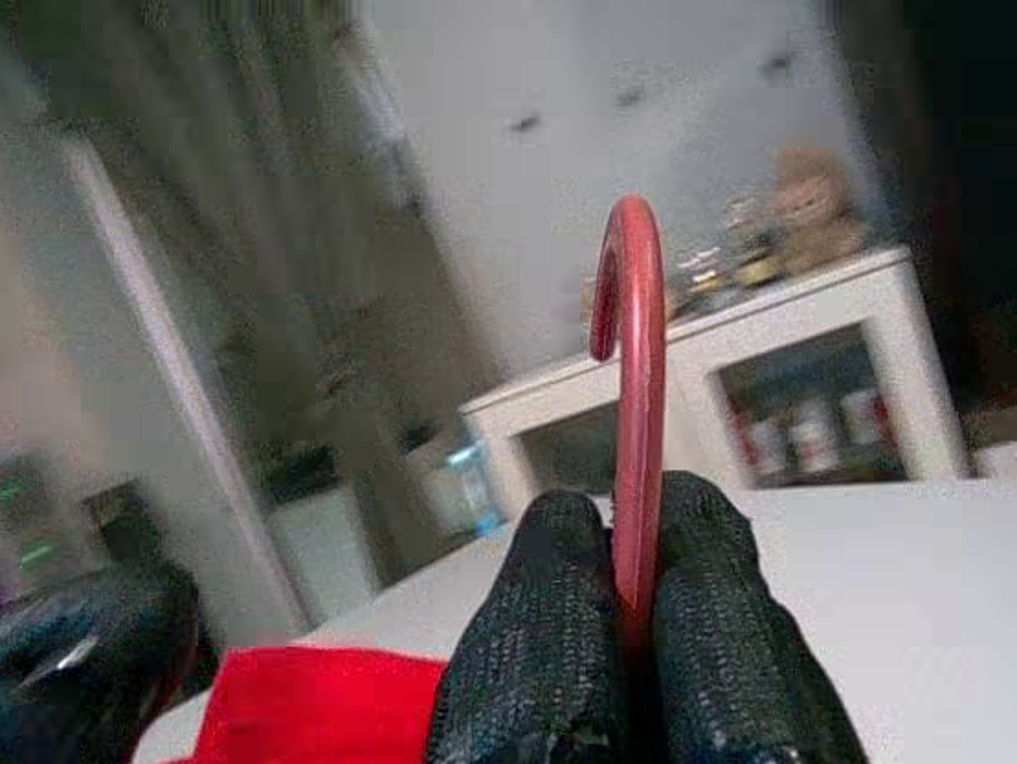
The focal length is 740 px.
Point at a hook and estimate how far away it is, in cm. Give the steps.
Location: (634, 311)
Edges: (627, 195), (627, 647)
Span in pixels = 647 - 195 = 452 px
Actual span ≈ 5.1 cm
Depth = focal length * actual span / span in pixels = 740 * 5.1 / 452 = 8.3 cm
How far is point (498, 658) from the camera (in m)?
0.062
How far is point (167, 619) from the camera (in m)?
0.115
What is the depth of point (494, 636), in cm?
6.5
